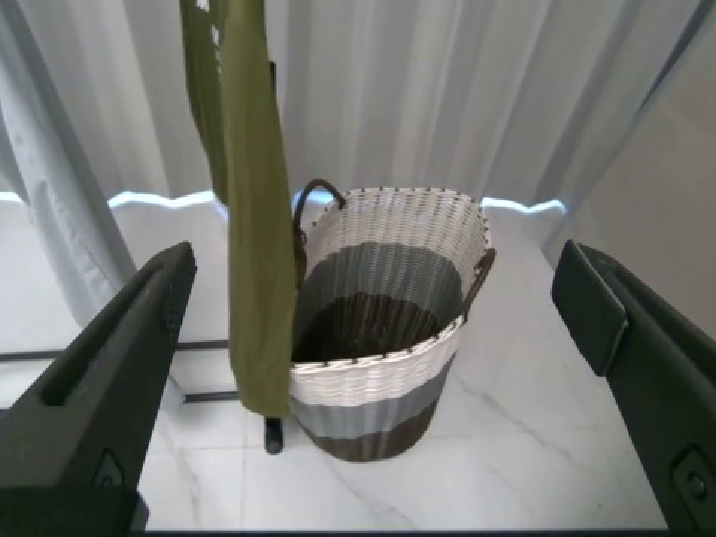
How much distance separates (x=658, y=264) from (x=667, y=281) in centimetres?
5.1

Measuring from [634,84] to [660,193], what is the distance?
0.418 metres

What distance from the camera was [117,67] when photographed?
47.79 inches

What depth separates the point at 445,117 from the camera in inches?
54.93

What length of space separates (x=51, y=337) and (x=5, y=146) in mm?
833

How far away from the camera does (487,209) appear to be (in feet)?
5.664

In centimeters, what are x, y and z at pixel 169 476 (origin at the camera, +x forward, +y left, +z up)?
(96.6, 38.7, -42.7)

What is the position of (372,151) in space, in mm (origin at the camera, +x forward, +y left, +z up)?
(1500, -42, 363)

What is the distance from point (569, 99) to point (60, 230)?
1396mm

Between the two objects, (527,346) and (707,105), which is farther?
(527,346)

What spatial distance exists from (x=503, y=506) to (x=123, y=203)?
1367mm

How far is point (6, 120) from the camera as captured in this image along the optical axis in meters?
0.431

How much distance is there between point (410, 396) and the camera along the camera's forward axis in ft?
2.678

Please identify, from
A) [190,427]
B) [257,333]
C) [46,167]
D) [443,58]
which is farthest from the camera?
[443,58]

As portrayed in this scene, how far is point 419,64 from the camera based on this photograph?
4.250 ft

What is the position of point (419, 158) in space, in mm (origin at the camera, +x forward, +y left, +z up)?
(1511, -190, 341)

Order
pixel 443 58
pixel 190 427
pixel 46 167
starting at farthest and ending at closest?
pixel 443 58, pixel 190 427, pixel 46 167

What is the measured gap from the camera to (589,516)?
1.033 m

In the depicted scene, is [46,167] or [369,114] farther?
[369,114]

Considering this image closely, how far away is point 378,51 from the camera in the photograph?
1.255 m

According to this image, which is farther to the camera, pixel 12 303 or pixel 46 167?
pixel 12 303

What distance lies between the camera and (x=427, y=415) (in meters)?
1.026

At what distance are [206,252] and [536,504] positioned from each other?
1.055 m
